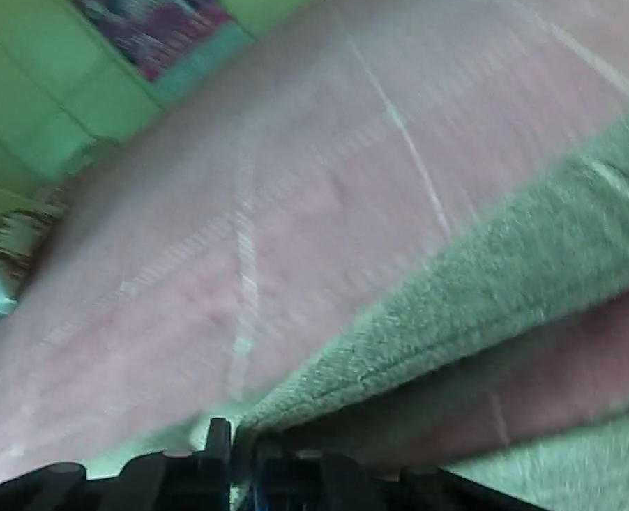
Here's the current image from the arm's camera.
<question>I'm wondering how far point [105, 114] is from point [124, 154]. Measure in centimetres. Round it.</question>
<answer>87 cm</answer>
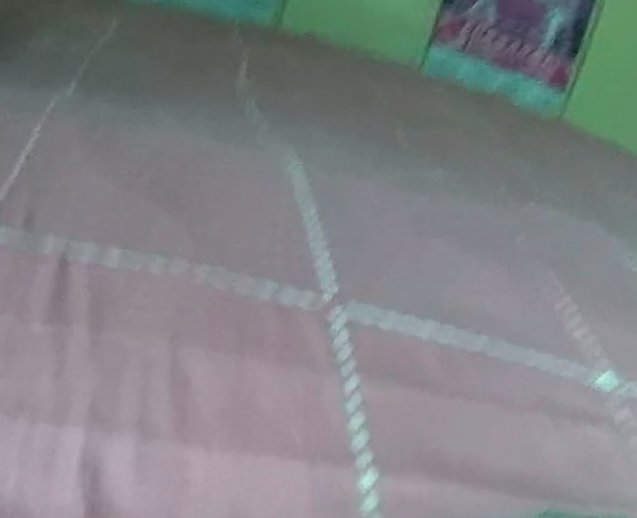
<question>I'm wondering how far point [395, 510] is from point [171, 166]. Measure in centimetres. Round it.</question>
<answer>25 cm</answer>
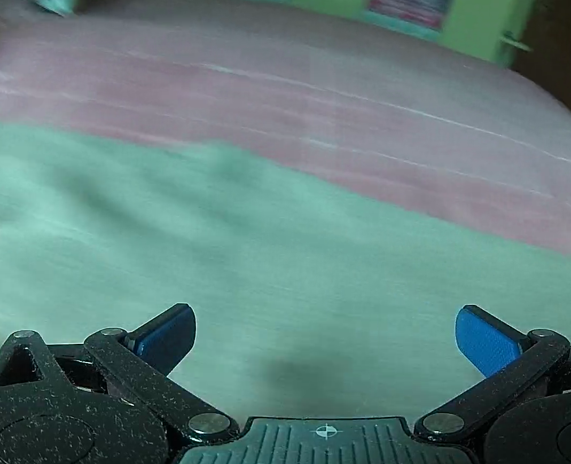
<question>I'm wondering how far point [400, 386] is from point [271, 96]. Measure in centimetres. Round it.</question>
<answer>40 cm</answer>
